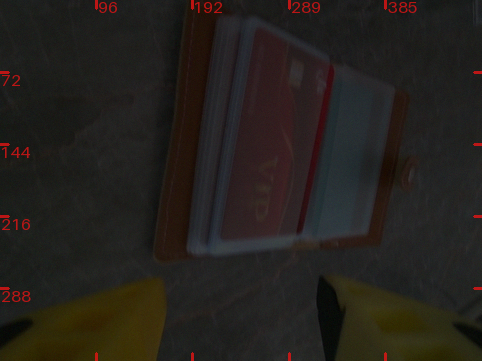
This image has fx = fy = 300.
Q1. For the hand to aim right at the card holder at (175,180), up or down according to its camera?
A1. up

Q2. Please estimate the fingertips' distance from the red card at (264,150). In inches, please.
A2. 2.3

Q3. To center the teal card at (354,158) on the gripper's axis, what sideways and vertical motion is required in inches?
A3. right by 2.6, then up by 0.4

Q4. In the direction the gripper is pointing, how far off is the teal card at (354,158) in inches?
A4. 3.6

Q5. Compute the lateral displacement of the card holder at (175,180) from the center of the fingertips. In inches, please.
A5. left by 1.0

